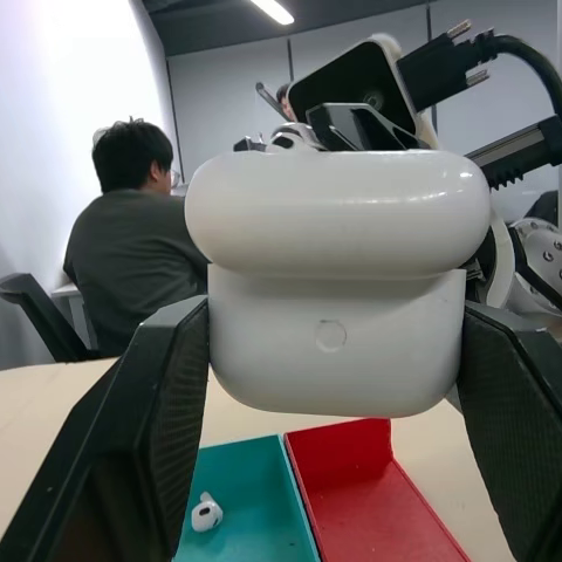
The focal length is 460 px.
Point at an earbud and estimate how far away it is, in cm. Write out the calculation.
Location: (207, 514)
Edges: (192, 527), (216, 504)
Apparent size = √((216 − 192)² + (527 − 504)²) = 33 px
Actual size ≈ 2.0 cm
Distance from the camera = focal length × actual size ÷ apparent size = 460 × 2.0 ÷ 33 = 27.9 cm
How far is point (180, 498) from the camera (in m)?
0.074
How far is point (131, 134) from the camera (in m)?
1.081
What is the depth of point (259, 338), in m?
0.091
